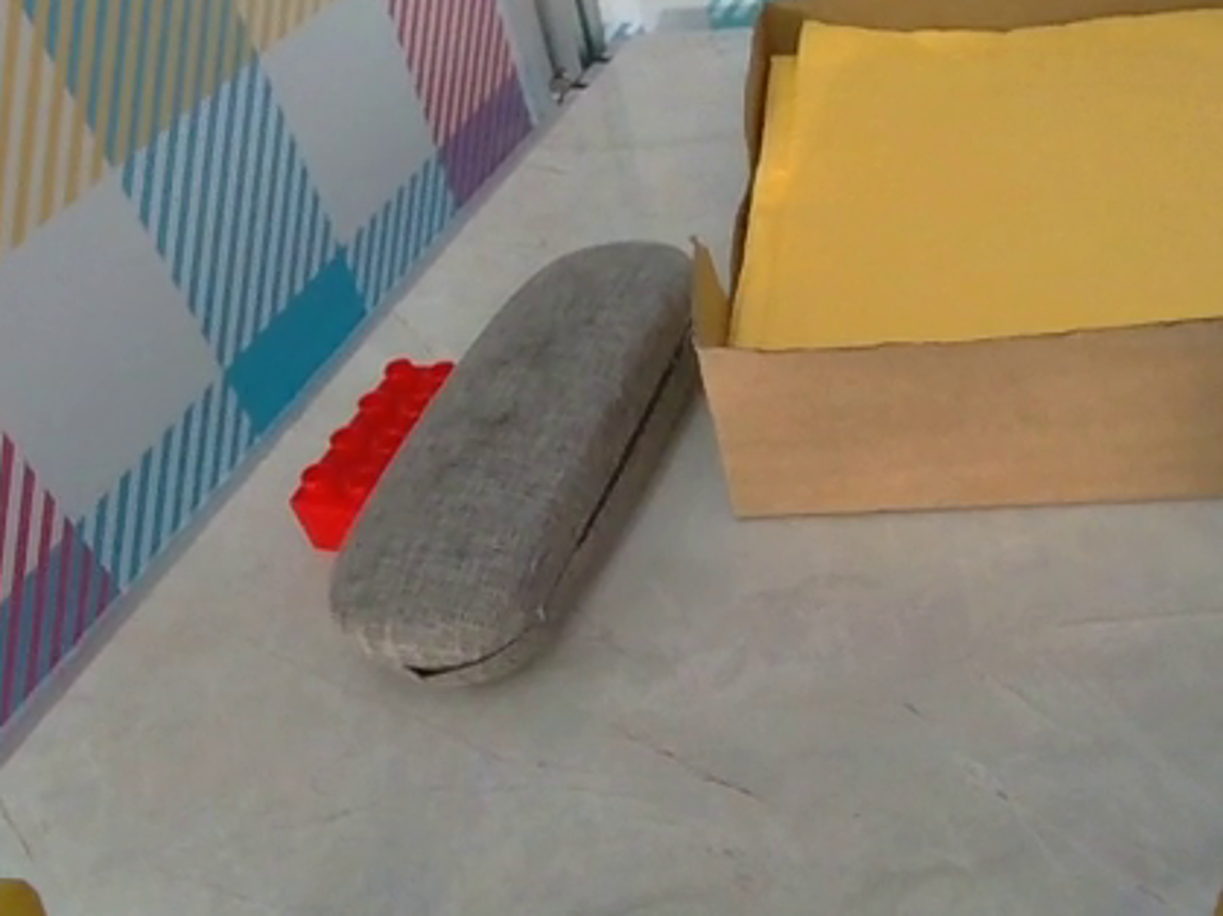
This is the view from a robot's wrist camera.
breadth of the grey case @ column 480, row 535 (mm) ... 61
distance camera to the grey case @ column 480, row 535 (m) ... 0.276
